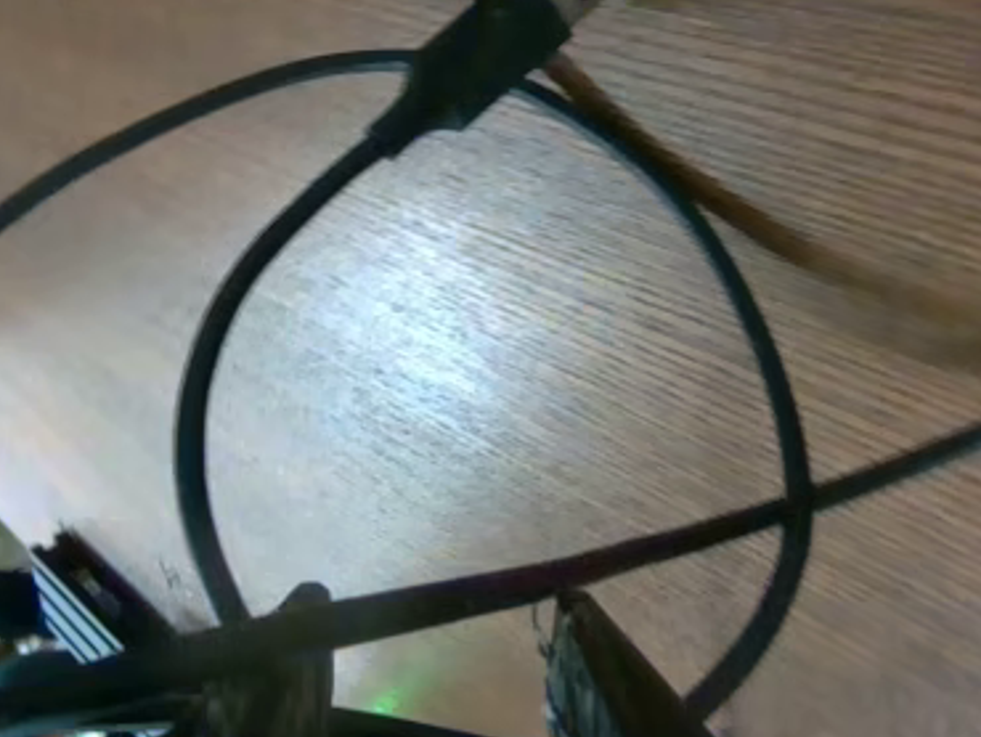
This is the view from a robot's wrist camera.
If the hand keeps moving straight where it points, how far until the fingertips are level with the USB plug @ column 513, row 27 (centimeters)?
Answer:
7.1cm in the pointing direction.
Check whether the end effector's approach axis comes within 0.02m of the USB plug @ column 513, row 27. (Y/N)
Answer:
N
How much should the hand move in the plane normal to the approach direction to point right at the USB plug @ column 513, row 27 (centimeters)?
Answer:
The gripper should go 1.0cm right and 5.6cm up.
